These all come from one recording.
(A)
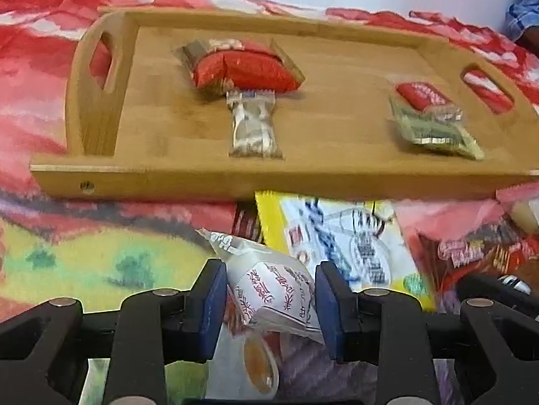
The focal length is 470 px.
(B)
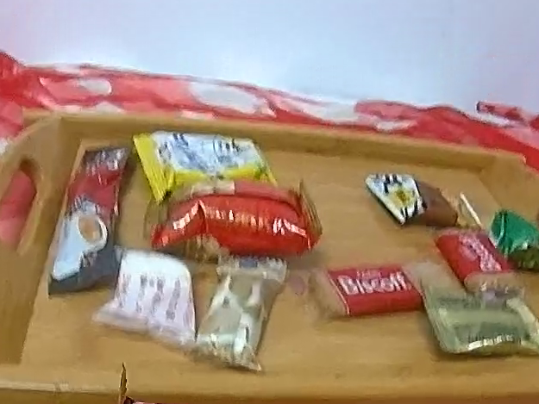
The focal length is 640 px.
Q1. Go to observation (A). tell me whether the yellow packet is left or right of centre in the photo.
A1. right

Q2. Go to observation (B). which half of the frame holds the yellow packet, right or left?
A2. left

